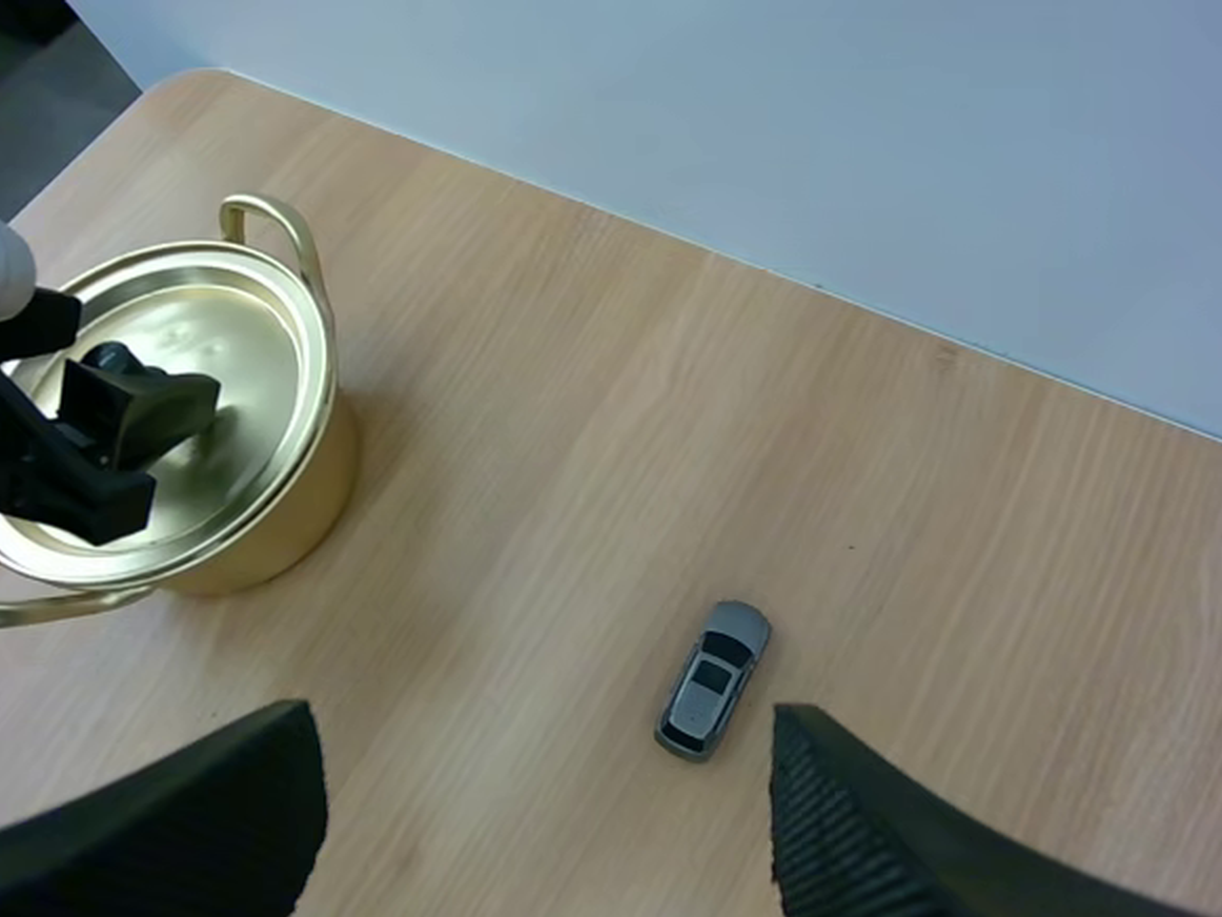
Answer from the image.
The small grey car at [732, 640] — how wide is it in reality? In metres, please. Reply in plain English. Edge to edge, the small grey car at [732, 640] spans 0.025 m.
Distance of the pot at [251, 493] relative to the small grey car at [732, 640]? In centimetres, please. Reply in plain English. The vector from the small grey car at [732, 640] to the pot at [251, 493] has a length of 20.3 cm.
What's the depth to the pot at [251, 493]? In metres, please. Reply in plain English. The pot at [251, 493] sits 0.327 m from the camera.
